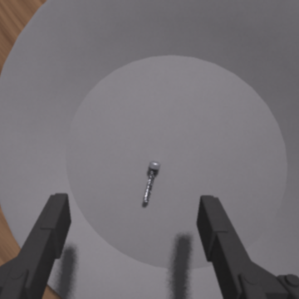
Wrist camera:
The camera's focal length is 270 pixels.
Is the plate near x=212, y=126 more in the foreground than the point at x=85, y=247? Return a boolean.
true

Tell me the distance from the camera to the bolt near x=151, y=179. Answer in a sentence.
The bolt near x=151, y=179 lies at roughly 18.4cm from the camera.

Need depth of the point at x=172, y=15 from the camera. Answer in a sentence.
The point at x=172, y=15 lies at roughly 15.9cm from the camera.

